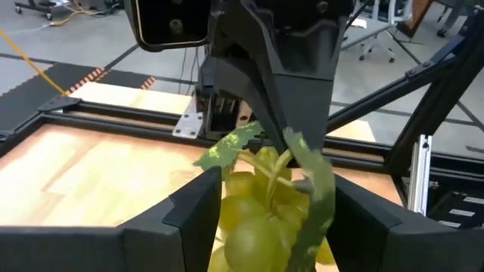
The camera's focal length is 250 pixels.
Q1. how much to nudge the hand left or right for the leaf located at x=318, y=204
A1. 14 mm to the right

